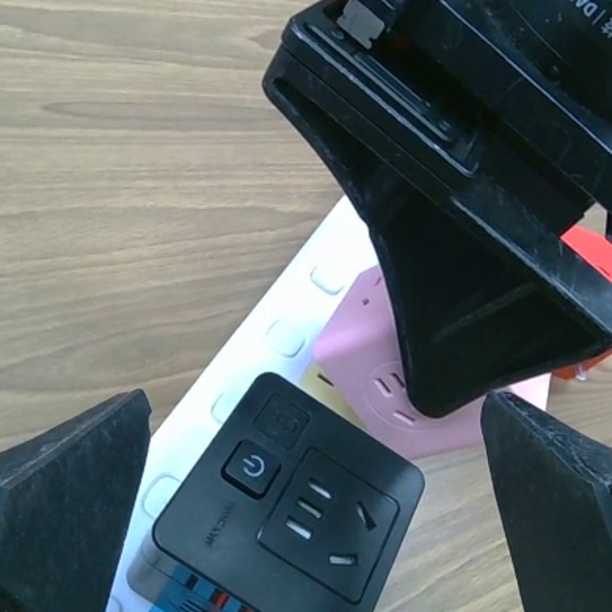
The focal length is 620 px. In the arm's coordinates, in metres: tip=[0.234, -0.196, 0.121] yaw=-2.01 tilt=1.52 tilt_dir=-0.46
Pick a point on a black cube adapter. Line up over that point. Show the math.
Black cube adapter: pixel (291, 518)
Spot straight below the gripper: (284, 447)
Error right in the picture ~ 0.003 m
Error up in the picture ~ -0.018 m
Picture right, in the arm's axes = (cos(yaw), sin(yaw)) = (cos(-2.01), sin(-2.01)) = (-0.425, -0.905)
Picture up, in the arm's axes = (-sin(yaw), cos(yaw)) = (0.905, -0.425)
Move = error right * picture right + error up * picture up = 0.003 * (-0.425, -0.905) + (-0.018) * (0.905, -0.425) = (-0.018, 0.005) m
New position = tip + move = (0.234, -0.196) + (-0.018, 0.005) = (0.216, -0.191) m
Length of the move = sqrt((-0.018)**2 + 0.005**2) = 0.019 m
Lined up to begin with (within 0.02 m)? 0.019 < 0.02, so yes
